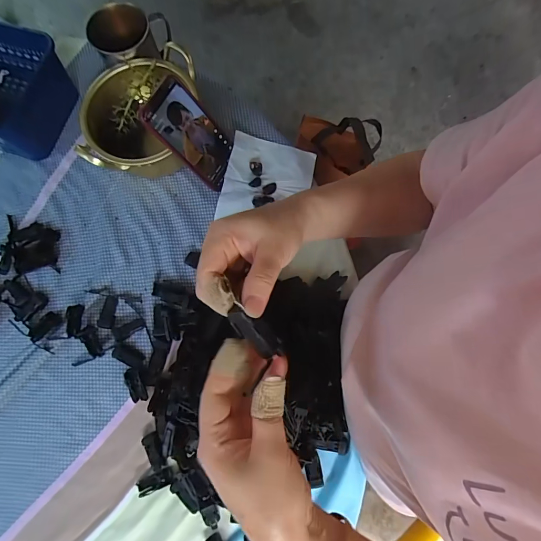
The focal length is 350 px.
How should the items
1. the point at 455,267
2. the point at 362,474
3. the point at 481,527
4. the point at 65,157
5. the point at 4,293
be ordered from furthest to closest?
the point at 65,157 > the point at 4,293 > the point at 362,474 > the point at 455,267 > the point at 481,527

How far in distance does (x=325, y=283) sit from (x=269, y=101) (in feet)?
4.314

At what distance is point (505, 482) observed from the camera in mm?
163

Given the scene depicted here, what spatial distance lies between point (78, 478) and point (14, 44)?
676 mm

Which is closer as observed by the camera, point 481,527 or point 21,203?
point 481,527

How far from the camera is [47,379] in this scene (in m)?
0.505

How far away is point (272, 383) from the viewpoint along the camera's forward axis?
0.224 metres

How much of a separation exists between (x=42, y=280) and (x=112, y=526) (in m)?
0.359

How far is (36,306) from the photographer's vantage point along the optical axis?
523 millimetres

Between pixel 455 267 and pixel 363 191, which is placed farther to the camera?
pixel 363 191

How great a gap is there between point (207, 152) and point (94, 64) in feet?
0.901

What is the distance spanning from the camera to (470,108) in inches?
59.63

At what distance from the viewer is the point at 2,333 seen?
516 millimetres

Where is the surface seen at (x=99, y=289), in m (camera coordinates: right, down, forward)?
(-0.260, 0.029, 0.529)

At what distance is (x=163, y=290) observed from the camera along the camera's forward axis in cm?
50.3

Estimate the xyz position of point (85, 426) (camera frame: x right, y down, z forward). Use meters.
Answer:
(-0.262, 0.221, 0.495)

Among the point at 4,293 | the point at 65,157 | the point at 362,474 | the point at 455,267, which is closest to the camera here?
the point at 455,267

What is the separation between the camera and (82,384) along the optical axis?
505 millimetres

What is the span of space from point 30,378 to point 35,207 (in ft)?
0.879

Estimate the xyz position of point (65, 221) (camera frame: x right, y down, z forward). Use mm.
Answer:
(-329, -78, 560)

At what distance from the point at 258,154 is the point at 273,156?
0.085 ft

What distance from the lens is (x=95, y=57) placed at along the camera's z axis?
58.1 cm
